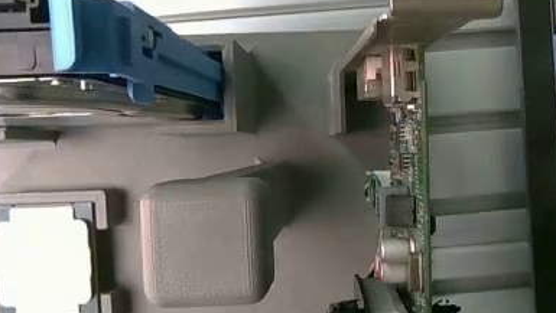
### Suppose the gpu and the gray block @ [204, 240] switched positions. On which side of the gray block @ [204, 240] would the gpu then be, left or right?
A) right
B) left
B

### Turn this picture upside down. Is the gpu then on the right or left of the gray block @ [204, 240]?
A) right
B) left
B

